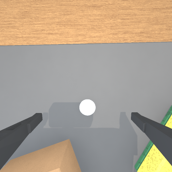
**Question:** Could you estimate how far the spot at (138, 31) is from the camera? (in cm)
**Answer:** 95.8 cm

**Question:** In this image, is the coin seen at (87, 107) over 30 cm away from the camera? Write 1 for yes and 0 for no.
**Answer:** 0

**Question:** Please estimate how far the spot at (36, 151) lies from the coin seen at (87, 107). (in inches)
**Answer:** 4.1 in

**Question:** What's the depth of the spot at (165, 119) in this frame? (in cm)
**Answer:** 12.2 cm

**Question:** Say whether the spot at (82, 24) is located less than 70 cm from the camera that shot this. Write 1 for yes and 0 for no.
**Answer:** 0

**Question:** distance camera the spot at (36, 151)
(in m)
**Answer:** 0.132 m

